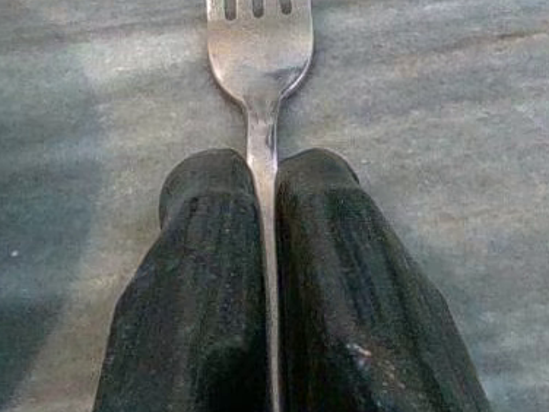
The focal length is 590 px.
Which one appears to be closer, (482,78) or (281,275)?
(281,275)

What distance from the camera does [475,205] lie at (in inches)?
4.10

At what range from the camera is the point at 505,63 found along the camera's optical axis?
0.393 feet

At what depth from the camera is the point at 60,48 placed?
0.130 meters

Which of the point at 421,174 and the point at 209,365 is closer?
the point at 209,365

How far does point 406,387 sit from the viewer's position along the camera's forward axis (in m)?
0.060

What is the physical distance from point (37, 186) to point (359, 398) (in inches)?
3.00

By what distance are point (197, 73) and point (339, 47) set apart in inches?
1.21

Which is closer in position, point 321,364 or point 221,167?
point 321,364

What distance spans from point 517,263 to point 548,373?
0.017 metres

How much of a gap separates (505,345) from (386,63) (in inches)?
2.34

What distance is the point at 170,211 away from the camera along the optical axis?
0.282 ft

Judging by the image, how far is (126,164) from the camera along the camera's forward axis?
0.366 feet

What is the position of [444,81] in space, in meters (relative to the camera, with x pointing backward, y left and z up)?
(-0.119, -0.034, 0.025)

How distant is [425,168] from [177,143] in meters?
0.047

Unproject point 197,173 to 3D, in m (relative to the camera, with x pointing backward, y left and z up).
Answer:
(-0.094, 0.012, 0.005)

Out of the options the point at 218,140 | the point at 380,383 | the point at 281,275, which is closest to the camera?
the point at 380,383

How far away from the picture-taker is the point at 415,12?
12.9 centimetres

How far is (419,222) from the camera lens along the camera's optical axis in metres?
0.103

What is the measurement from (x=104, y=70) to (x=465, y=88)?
75 millimetres

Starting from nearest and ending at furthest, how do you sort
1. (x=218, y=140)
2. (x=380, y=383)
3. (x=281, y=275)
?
1. (x=380, y=383)
2. (x=281, y=275)
3. (x=218, y=140)

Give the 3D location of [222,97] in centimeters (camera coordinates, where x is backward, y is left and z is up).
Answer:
(-12.2, 1.1, 2.3)

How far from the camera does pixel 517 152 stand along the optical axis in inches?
4.29
